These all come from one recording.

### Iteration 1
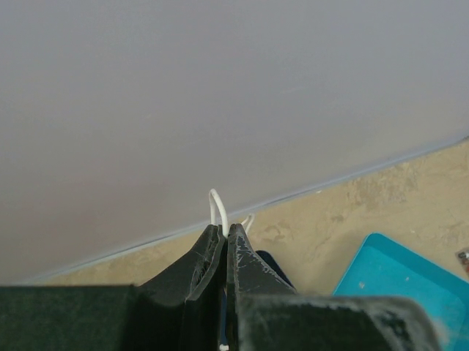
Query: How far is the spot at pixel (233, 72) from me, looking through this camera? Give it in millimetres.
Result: approximately 370 mm
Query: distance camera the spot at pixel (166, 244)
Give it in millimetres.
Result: approximately 593 mm
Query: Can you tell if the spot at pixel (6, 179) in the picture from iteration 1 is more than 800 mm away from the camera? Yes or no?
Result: no

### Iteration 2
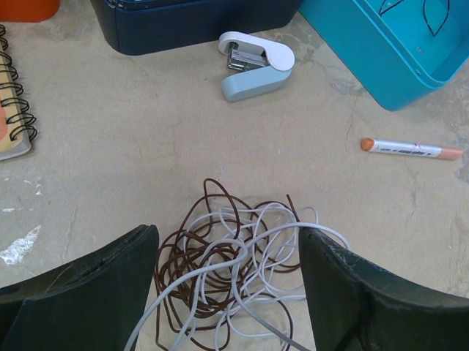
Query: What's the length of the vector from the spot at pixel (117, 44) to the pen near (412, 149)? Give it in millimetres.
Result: approximately 289 mm
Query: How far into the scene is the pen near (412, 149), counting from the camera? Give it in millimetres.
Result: approximately 312 mm
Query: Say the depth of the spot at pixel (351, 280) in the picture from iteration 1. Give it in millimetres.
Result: approximately 523 mm

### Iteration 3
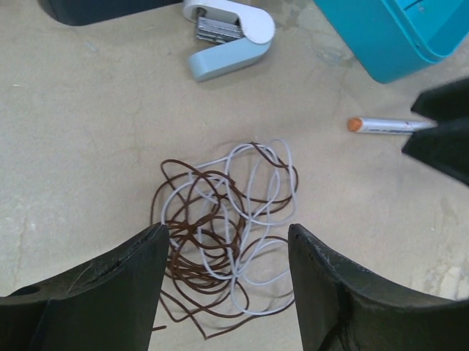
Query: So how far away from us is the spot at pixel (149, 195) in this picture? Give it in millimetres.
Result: approximately 225 mm
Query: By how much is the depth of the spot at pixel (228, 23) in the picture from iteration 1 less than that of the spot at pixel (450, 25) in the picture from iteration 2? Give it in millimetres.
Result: 60 mm
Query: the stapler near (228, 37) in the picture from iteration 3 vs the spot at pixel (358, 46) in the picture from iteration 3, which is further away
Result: the spot at pixel (358, 46) in the picture from iteration 3

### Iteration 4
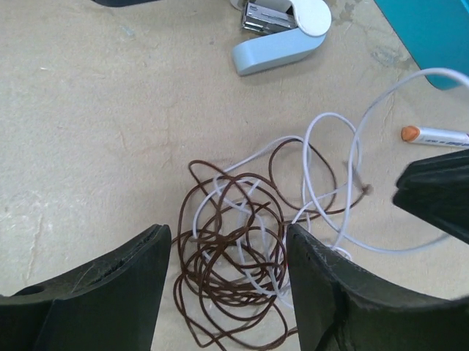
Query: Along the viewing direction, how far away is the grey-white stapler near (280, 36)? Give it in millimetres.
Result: approximately 196 mm
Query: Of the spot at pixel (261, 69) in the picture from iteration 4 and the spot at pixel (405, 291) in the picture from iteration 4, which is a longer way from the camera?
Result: the spot at pixel (261, 69) in the picture from iteration 4

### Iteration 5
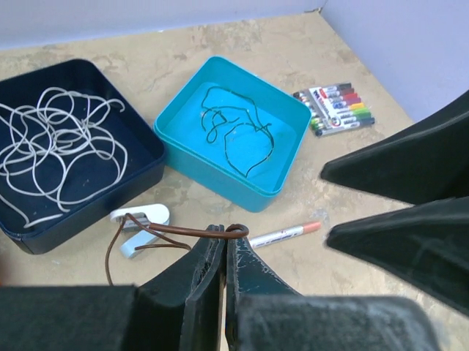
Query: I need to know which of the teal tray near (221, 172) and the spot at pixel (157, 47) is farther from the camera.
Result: the spot at pixel (157, 47)
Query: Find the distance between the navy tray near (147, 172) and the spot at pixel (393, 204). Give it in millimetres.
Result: approximately 403 mm
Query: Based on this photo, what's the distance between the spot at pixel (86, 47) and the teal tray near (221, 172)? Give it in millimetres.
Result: approximately 311 mm
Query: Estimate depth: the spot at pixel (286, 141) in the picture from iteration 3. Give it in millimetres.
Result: approximately 260 mm

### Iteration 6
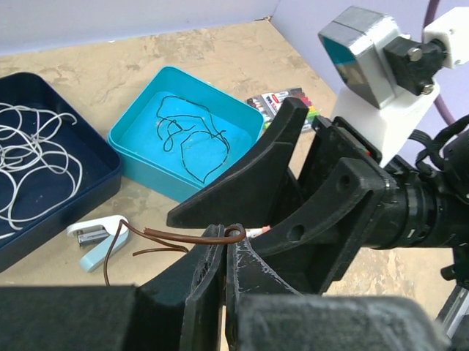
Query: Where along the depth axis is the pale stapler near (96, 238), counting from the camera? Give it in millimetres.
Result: approximately 362 mm
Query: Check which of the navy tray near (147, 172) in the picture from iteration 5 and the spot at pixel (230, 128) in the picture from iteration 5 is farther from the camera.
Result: the spot at pixel (230, 128) in the picture from iteration 5
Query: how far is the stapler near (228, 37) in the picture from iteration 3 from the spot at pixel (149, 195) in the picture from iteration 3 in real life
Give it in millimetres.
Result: approximately 127 mm
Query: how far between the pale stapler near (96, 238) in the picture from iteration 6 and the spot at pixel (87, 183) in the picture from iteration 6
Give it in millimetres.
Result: approximately 87 mm
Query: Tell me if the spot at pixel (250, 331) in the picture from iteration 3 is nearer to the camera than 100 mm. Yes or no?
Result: no
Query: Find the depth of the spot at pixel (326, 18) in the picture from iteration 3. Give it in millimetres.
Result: approximately 277 mm
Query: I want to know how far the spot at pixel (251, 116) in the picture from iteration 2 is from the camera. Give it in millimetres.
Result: approximately 282 mm
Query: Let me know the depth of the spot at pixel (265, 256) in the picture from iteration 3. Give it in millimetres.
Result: approximately 250 mm
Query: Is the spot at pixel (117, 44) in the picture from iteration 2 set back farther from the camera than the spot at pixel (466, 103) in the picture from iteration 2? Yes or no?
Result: no
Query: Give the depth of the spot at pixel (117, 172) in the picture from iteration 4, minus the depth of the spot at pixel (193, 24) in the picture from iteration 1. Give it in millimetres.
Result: -120 mm
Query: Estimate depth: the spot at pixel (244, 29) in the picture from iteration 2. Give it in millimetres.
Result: approximately 290 mm
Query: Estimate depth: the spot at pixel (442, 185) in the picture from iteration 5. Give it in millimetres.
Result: approximately 187 mm
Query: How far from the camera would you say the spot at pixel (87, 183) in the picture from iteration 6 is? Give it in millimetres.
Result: approximately 413 mm
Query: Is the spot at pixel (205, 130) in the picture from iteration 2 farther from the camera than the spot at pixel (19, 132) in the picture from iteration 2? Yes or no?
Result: yes
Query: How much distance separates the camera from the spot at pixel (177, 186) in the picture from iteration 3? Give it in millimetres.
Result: approximately 232 mm
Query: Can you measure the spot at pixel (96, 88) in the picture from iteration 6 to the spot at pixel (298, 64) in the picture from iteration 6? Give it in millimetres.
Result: approximately 452 mm
